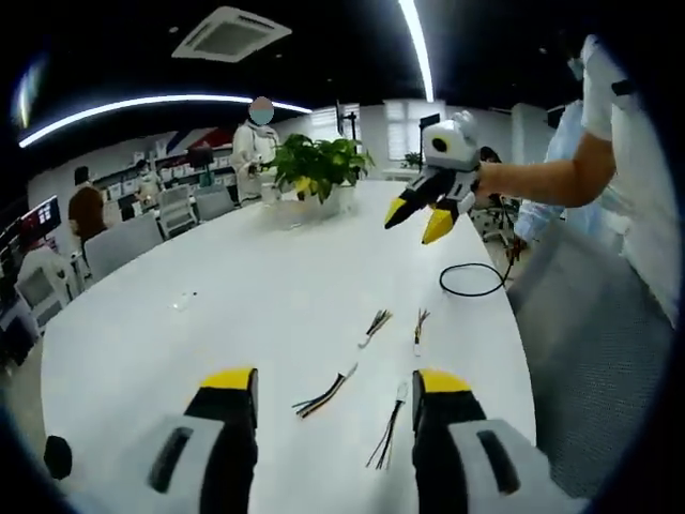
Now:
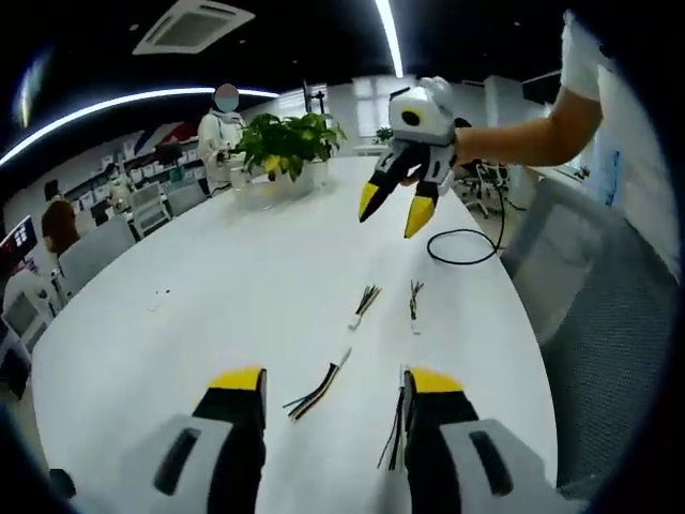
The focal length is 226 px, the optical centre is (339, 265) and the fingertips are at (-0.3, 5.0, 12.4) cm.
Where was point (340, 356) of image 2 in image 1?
[347, 369]
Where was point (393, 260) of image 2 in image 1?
[407, 287]
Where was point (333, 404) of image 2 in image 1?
[337, 409]
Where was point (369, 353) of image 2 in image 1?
[374, 370]
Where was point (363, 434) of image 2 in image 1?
[360, 438]
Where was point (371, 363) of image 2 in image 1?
[374, 378]
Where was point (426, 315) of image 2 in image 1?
[429, 340]
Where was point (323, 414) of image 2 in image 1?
[328, 417]
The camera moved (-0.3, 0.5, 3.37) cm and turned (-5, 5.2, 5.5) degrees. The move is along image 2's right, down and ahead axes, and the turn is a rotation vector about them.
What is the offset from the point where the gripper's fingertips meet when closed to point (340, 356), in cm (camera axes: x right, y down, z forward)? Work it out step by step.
In image 1: (347, 369)
Lens distortion: too large to triangulate
Depth by eye ≈ 21.5 cm
Right of the camera ≈ 0.0 cm
Down from the camera ≈ 9.2 cm
From the fingertips = (right, down, depth) − fingertips = (0.0, 9.2, 21.5) − (-0.3, 5.0, 12.4) = (0.3, 4.2, 9.1) cm
Would closing now pinch that exact spot? no
